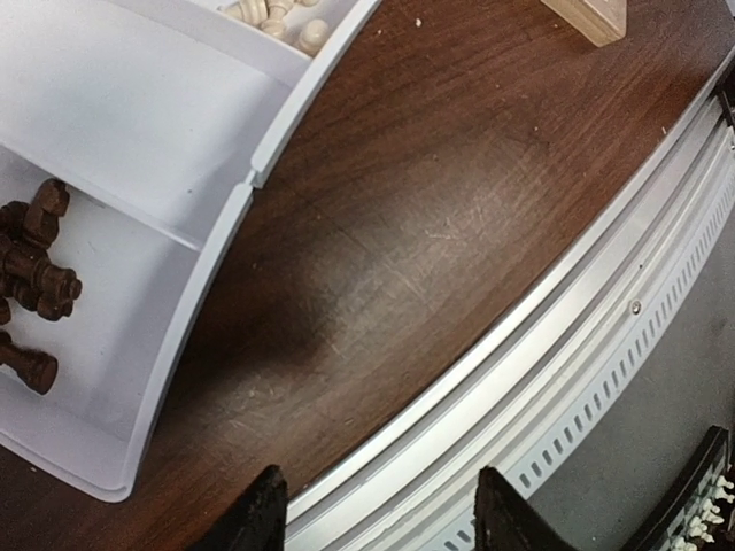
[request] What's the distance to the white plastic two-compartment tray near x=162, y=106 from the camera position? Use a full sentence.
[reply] The camera is separated from the white plastic two-compartment tray near x=162, y=106 by 13.5 cm.
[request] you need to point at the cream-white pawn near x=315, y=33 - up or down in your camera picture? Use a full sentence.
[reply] In the wrist camera frame, the gripper points at the cream-white pawn near x=315, y=33 by going up.
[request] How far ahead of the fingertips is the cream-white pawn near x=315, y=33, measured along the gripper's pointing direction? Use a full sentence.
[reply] Along the gripper's pointing direction, the cream-white pawn near x=315, y=33 lies ahead of the fingertips by 9.3 cm.
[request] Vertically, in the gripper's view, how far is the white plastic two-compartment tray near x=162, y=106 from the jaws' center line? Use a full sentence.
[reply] To bring the jaws onto the white plastic two-compartment tray near x=162, y=106 vertically in the wrist view, the gripper should travel 10.1 cm up.
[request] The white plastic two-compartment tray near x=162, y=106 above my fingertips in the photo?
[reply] Yes.
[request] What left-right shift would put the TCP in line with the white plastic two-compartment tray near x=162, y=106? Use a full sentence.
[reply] The sideways correction needed to align the end effector with the white plastic two-compartment tray near x=162, y=106 is 9.3 cm to the left.
